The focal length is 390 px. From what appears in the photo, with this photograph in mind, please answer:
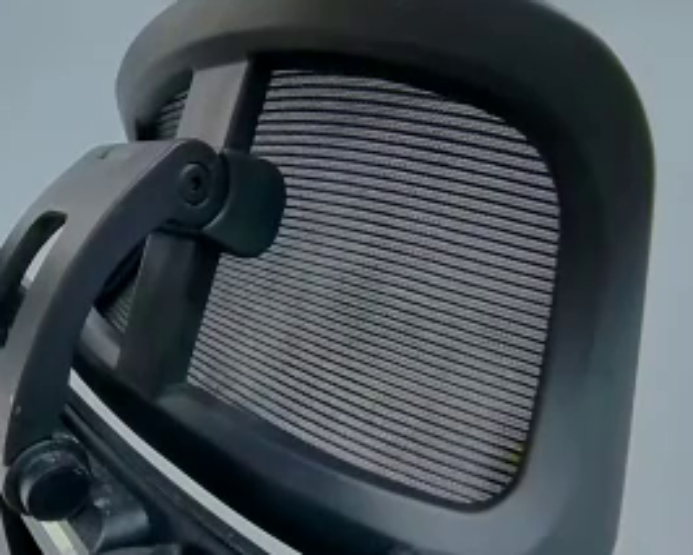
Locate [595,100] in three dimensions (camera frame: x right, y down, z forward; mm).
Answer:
(70, -52, 104)

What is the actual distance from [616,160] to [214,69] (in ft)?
0.415

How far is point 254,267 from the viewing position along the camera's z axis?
11.9cm

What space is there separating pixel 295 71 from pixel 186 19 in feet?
0.166

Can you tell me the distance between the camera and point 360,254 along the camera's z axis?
115 millimetres

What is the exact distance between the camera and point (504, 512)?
91mm

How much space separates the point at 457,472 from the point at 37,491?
11.4 centimetres

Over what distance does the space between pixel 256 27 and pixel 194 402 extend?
12.2cm

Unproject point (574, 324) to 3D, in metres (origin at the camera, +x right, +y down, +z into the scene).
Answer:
(0.063, 0.011, 0.103)

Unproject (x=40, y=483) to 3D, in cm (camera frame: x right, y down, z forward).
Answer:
(-7.6, 4.9, 7.1)

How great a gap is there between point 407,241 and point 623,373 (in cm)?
7.4

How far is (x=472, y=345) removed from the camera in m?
0.108

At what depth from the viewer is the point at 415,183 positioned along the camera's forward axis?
11.7 cm

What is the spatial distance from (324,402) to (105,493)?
6.7cm

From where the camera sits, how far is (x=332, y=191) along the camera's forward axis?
0.120 metres

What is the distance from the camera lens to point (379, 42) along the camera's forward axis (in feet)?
0.378

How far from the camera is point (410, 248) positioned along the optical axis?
114 millimetres

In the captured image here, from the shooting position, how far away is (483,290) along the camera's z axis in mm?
110
